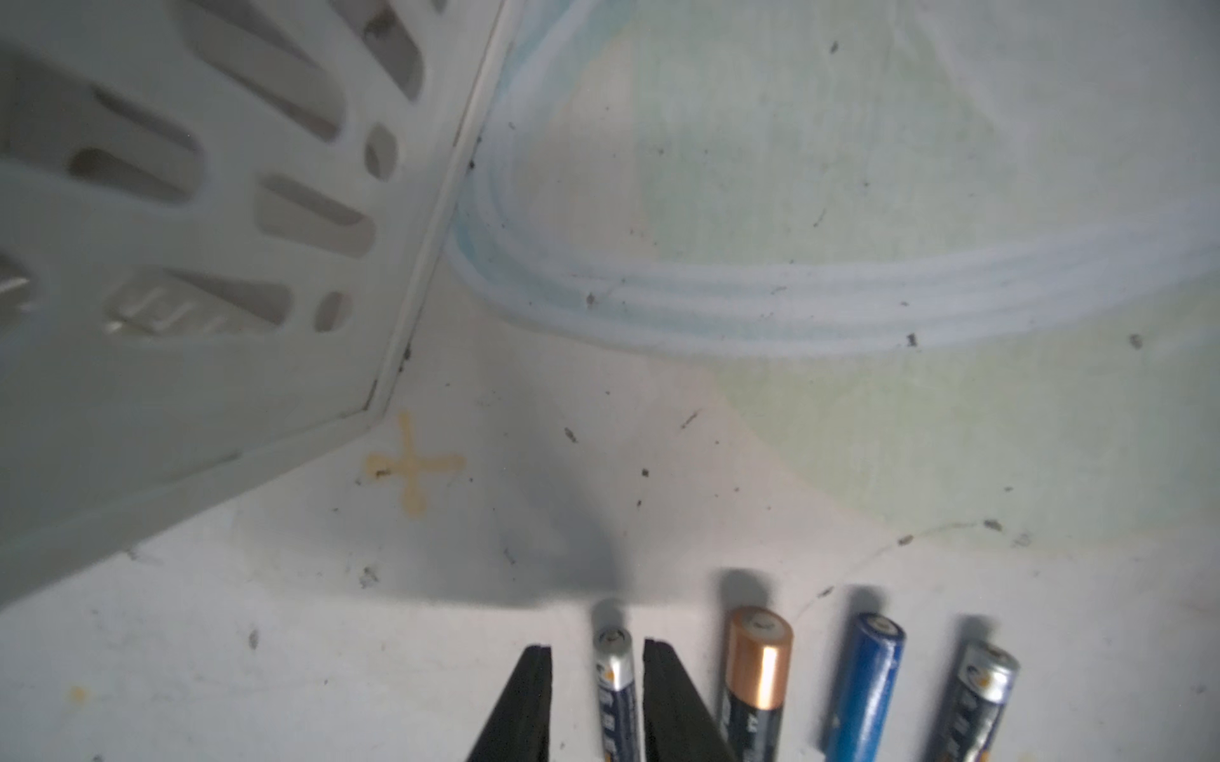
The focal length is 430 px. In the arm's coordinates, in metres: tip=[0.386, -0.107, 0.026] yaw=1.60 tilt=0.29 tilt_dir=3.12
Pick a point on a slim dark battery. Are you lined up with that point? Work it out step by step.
Slim dark battery: pixel (614, 686)
Spot straight below the gripper: (598, 604)
Error right in the picture ≈ 0.004 m
Error up in the picture ≈ -0.017 m
Picture right, in the arm's axes = (cos(yaw), sin(yaw)) = (cos(1.60), sin(1.60)) = (-0.029, 1.000)
Picture up, in the arm's axes = (-sin(yaw), cos(yaw)) = (-1.000, -0.029)
Move = error right * picture right + error up * picture up = 0.004 * (-0.029, 1.000) + (-0.017) * (-1.000, -0.029) = (0.017, 0.004) m
New position = tip + move = (0.386, -0.107) + (0.017, 0.004) = (0.403, -0.103) m
Length of the move = sqrt(0.017^2 + 0.004^2) = 0.017 m
Lined up (within 0.02 m)? 0.017 < 0.02, so yes
